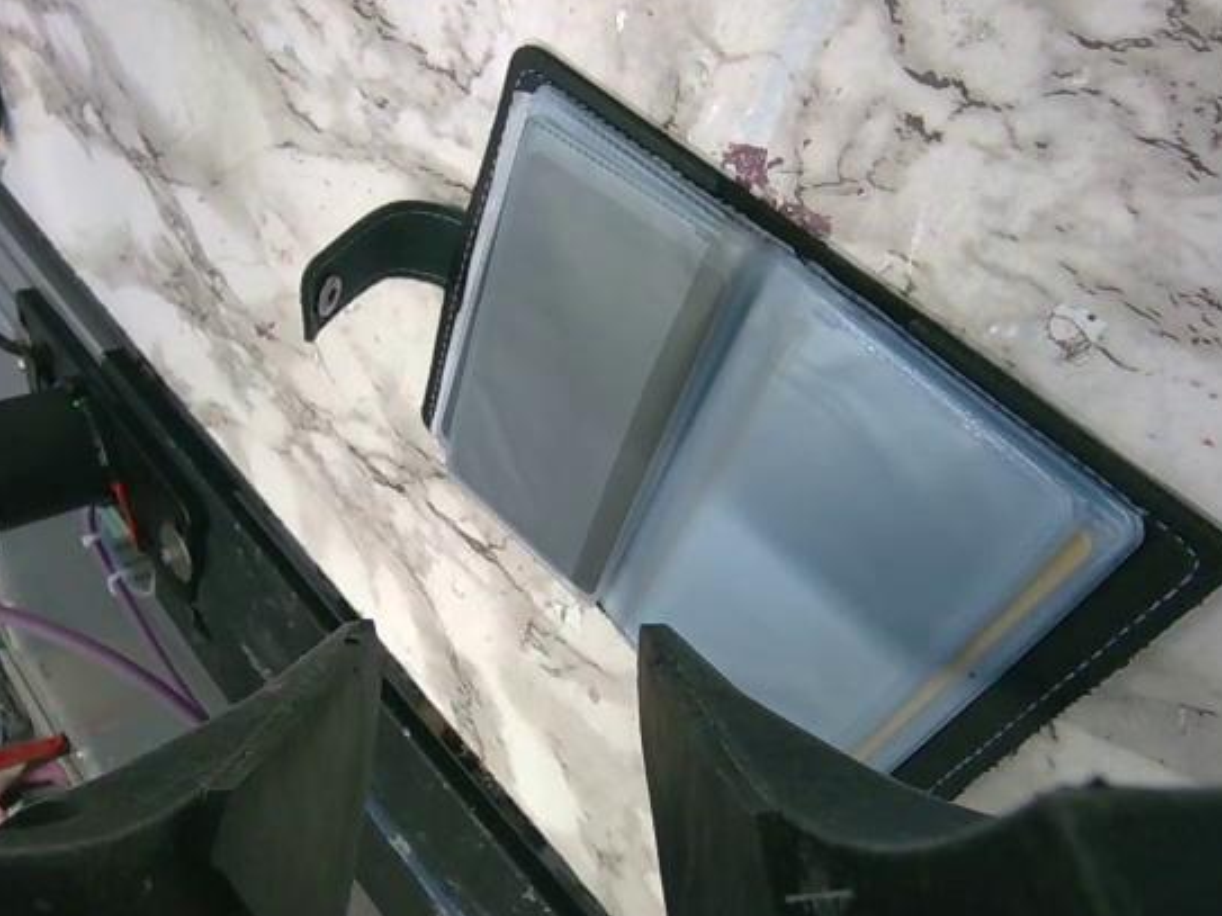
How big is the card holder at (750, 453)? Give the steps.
Actual span: about 17.2 cm
Edge pixels: (402, 203), (1078, 692)
Apparent span = sqrt((1078 - 402)^2 + (692 - 203)^2) = 834 px
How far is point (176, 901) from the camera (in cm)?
6.7
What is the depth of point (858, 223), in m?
0.15
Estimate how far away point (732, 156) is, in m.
0.16
